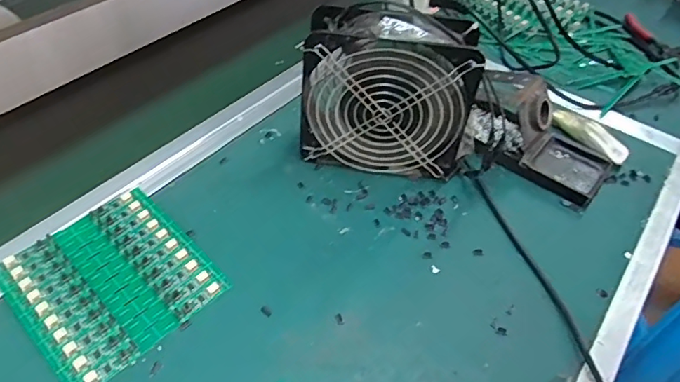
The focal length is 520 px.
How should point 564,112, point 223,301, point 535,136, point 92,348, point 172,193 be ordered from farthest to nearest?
point 564,112, point 535,136, point 172,193, point 223,301, point 92,348

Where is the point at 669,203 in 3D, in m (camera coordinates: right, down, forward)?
(0.316, 0.011, 0.527)

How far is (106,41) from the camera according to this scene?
1.928 ft

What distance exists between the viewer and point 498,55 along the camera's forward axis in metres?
0.671

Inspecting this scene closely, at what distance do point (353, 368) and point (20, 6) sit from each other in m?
0.705

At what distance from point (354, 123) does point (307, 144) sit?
54 millimetres

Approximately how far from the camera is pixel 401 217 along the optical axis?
1.599 ft

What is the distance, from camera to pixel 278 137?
54.7 centimetres

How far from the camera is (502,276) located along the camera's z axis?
1.482ft

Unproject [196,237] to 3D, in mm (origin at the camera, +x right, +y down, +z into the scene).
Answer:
(-126, 41, 447)

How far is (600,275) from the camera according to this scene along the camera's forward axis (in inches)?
18.25

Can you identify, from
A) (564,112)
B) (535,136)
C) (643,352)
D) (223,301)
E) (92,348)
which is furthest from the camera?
(643,352)

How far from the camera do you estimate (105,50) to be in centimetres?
58.8

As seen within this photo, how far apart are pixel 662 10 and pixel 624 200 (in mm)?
492

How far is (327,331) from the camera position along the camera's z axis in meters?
0.404

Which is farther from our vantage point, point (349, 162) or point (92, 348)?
point (349, 162)

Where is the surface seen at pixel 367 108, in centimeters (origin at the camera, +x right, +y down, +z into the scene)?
(2.4, -7.4, 46.3)

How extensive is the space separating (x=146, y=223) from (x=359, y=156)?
0.209 metres

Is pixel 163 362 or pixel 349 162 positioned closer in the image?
pixel 163 362

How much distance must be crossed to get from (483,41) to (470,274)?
354 mm

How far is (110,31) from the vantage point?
0.590 m

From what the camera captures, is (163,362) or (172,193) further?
(172,193)

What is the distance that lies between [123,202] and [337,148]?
0.205 m
